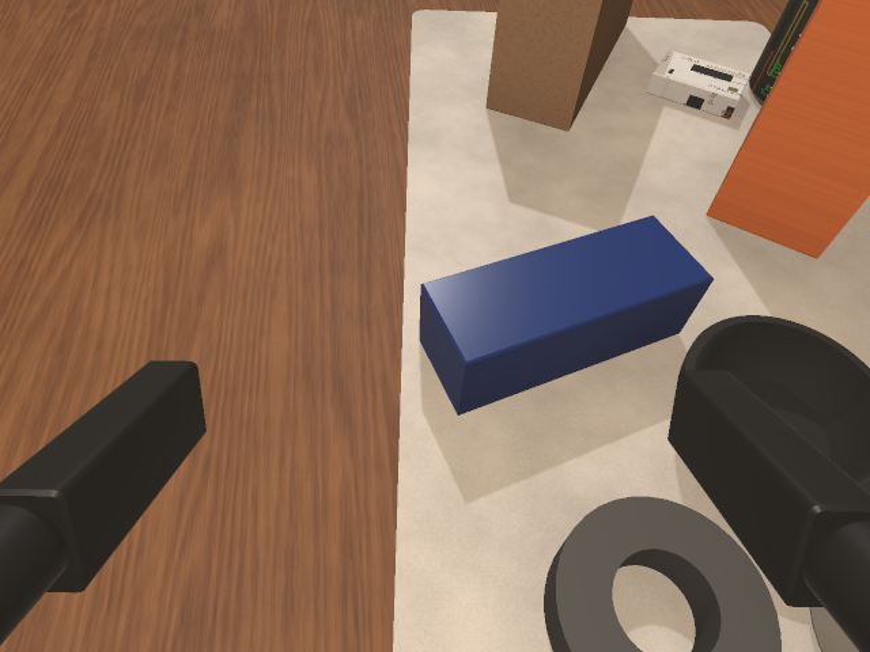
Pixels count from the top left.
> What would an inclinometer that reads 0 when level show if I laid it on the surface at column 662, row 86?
90 deg
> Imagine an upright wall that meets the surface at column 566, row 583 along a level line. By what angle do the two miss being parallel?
90 deg
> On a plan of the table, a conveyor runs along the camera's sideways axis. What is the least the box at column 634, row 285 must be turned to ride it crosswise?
64 deg
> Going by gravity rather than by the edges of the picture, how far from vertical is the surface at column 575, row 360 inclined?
0 deg
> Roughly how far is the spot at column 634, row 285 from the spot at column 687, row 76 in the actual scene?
22.1 cm
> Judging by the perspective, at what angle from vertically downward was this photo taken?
37 deg
